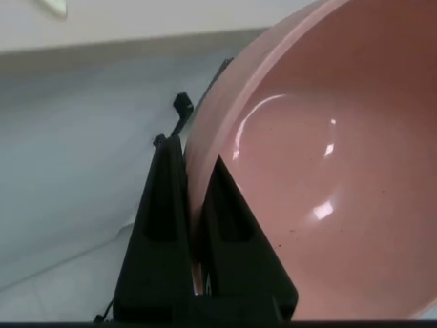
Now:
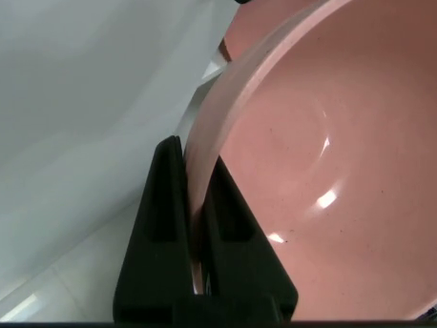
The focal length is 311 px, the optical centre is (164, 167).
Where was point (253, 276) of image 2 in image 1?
on the gripper
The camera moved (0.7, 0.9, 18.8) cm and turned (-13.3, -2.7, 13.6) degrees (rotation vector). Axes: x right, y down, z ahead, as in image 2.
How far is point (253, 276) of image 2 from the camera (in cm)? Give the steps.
Same point in image 1: it moves with the camera, so can't triangulate
Estimated depth ≈ 6.8 cm
